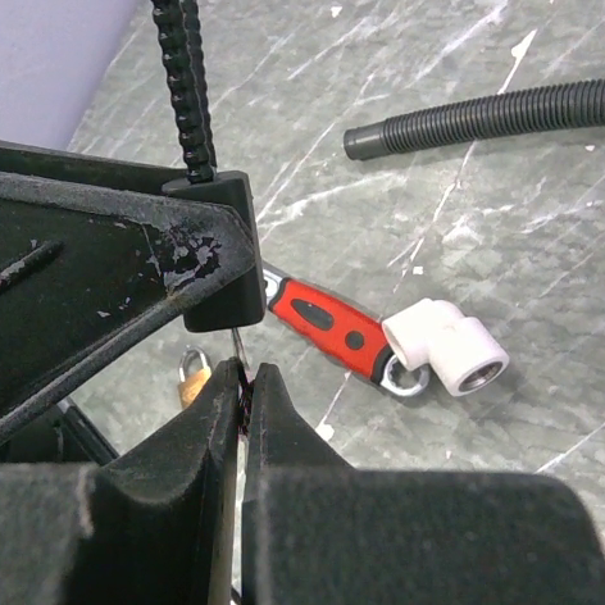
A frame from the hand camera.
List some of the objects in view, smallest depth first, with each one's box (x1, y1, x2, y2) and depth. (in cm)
- white PVC pipe elbow: [382, 299, 510, 396]; 30.0 cm
- red adjustable wrench: [263, 263, 429, 397]; 36.6 cm

